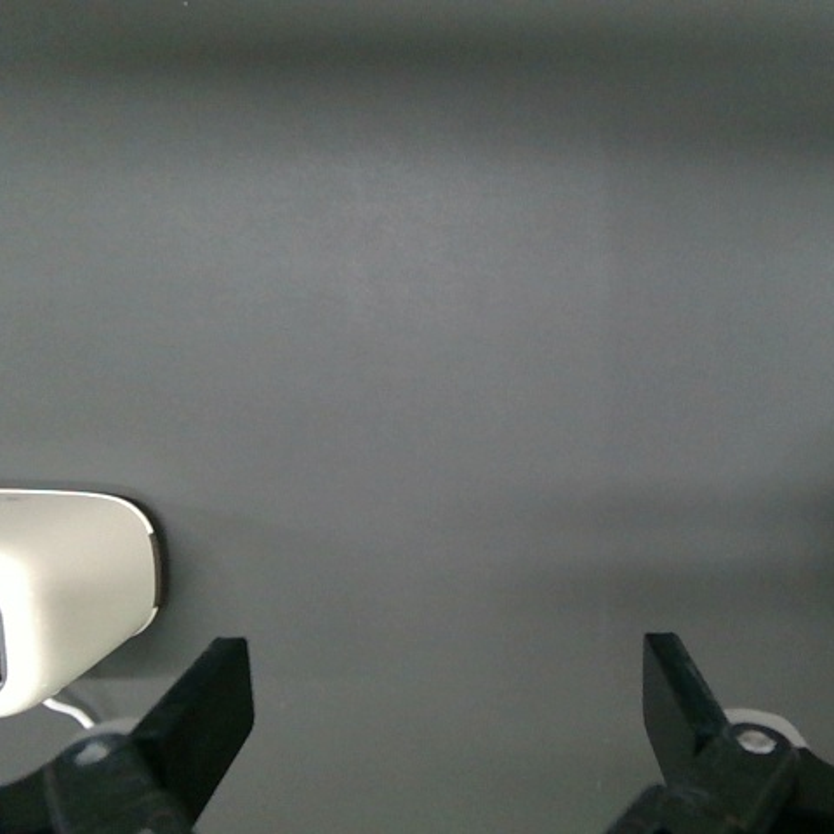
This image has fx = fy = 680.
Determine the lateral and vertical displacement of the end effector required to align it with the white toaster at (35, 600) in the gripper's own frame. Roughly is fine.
304 millimeters to the left; 84 millimeters down
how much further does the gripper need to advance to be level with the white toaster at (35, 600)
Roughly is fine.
288 millimeters
